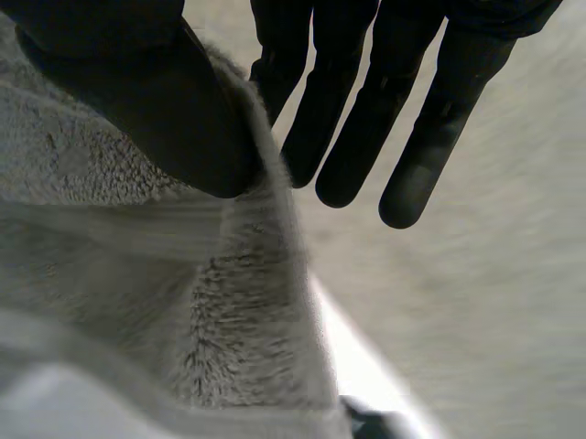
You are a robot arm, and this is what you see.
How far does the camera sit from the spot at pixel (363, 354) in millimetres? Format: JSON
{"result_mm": 595}

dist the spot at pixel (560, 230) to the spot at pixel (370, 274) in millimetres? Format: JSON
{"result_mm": 299}

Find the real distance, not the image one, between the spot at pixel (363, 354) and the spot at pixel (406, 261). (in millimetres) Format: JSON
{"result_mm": 174}

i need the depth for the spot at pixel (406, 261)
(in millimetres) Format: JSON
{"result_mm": 626}

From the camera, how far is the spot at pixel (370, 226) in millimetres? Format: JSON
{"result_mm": 643}

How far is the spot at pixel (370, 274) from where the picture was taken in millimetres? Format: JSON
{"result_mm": 650}

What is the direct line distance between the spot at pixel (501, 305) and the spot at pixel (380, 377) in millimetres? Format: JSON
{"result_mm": 228}

